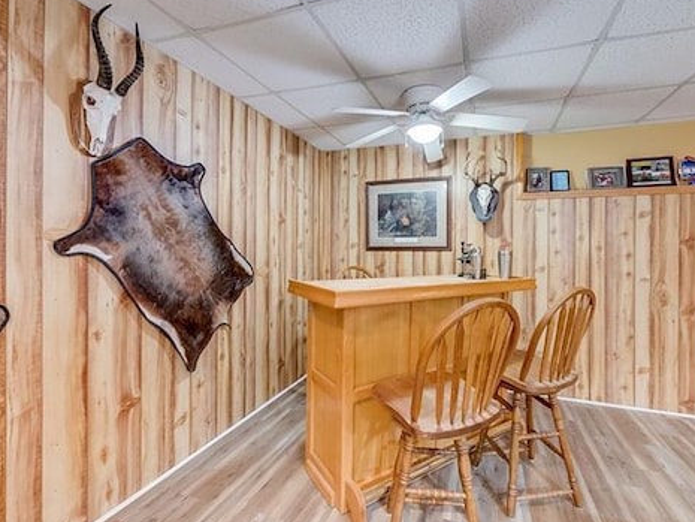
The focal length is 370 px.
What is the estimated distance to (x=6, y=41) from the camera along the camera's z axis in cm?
149

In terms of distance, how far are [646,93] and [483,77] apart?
1.23m

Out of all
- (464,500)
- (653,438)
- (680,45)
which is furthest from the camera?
(653,438)

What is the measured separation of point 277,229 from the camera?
3.25 metres

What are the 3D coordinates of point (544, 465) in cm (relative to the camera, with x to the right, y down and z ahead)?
(120, 123, 217)

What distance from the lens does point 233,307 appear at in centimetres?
269

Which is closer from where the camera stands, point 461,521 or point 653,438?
point 461,521

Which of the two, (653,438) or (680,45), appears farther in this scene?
(653,438)

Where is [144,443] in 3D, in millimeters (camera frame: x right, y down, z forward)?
(-1057, 958, 2102)

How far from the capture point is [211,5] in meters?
1.67

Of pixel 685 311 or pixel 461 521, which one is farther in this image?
pixel 685 311

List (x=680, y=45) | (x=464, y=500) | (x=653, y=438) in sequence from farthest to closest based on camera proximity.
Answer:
(x=653, y=438)
(x=680, y=45)
(x=464, y=500)

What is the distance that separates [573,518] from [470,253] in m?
1.50

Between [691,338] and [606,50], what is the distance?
94.2 inches

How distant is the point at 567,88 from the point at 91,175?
282 centimetres

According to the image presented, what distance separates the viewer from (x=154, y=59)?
2.09 meters

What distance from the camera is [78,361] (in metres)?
1.78

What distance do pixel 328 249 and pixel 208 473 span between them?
239 cm

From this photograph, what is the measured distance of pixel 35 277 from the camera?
5.29 feet

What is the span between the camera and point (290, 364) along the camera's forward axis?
3490mm

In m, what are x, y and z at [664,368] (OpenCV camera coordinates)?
(2.59, 0.87, 2.82)

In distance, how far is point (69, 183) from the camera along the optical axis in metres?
1.72

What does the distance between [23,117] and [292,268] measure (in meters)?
2.18
